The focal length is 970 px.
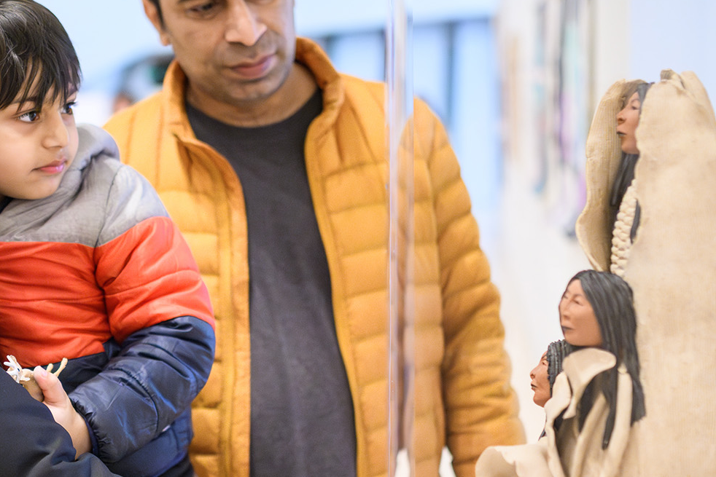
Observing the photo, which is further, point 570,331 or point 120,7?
point 120,7

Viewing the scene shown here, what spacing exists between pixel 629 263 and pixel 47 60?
2.21ft

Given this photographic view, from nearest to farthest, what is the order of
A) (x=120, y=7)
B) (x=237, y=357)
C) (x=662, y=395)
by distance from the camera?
(x=662, y=395) < (x=237, y=357) < (x=120, y=7)

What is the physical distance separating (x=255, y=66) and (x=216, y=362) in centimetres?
45

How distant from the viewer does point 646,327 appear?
864 millimetres

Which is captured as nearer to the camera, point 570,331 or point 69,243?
point 570,331

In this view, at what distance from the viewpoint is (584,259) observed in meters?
0.90

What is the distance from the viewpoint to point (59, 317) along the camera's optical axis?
110cm

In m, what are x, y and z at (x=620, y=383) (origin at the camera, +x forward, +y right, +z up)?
(0.87, 0.23, -0.13)

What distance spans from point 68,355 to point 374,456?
1.67 feet

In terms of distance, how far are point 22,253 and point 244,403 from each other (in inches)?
17.3

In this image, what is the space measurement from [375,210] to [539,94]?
539 mm

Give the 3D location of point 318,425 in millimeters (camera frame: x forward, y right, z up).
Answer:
(1428, -60, -279)

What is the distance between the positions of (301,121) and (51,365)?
2.04 ft

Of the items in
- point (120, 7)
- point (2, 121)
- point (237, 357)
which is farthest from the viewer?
point (120, 7)

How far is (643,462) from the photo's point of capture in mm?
866

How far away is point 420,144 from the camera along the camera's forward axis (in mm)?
989

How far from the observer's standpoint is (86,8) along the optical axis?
584 cm

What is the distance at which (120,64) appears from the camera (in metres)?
6.24

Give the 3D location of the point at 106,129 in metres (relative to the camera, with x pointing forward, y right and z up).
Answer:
(1.52, -0.40, 0.17)

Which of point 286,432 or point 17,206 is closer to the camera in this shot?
point 17,206

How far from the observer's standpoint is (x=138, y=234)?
44.4 inches

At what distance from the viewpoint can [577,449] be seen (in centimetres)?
87
